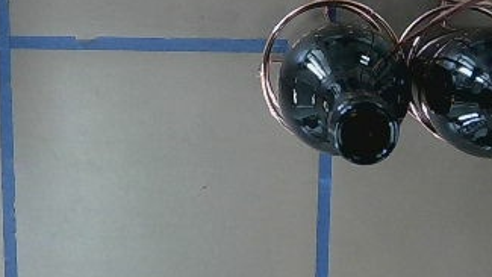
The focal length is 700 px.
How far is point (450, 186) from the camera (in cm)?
54.4
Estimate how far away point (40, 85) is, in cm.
53.6
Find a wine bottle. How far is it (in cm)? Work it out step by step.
Pixel: (342, 77)
Edge pixels: (282, 68), (407, 109)
Apparent size = √((407 - 282)² + (109 - 68)²) = 132 px
Actual size ≈ 6.9 cm
Distance from the camera = focal length × actual size / apparent size = 700 × 6.9 / 132 = 36.6 cm
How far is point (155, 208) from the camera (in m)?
0.55
